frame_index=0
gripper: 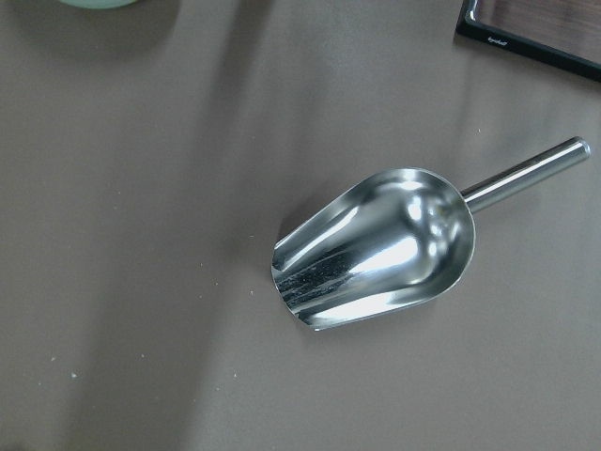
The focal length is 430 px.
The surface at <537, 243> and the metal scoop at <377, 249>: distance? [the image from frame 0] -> 13.9cm.
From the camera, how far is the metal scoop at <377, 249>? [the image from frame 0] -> 32.3cm.
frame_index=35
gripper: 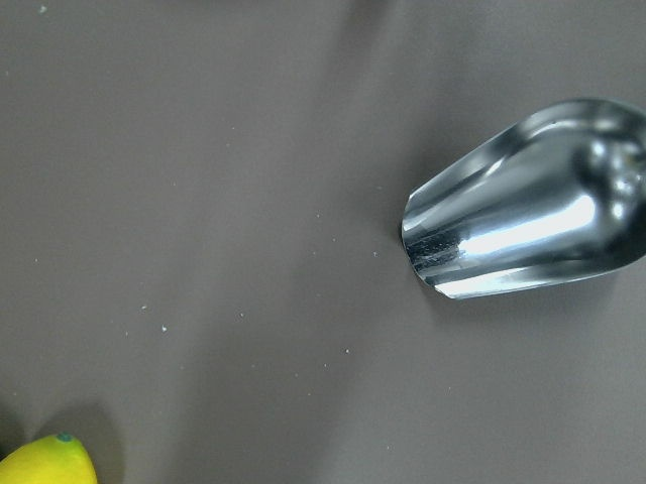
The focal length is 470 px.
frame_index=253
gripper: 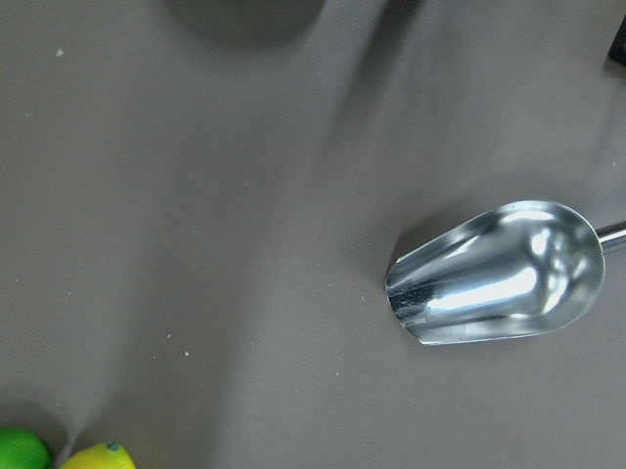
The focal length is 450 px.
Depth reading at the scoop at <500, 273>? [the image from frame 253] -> 33.7cm.
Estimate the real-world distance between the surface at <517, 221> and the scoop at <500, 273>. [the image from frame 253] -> 4.0cm.
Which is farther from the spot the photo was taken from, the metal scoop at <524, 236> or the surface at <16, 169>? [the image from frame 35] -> The surface at <16, 169>.
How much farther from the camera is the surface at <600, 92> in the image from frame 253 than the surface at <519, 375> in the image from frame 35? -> 7.3cm.
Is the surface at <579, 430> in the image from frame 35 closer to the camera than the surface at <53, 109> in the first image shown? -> Yes.
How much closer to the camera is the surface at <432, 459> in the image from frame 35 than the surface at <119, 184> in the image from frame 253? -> 6.6cm.
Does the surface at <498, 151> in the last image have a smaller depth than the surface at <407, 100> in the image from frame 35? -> No.
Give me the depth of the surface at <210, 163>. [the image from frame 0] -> 33.9cm.
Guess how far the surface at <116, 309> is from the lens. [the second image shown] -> 30.6cm.
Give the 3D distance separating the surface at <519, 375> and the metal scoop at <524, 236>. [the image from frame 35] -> 8.4cm.
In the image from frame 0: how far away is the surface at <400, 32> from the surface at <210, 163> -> 18.8cm.
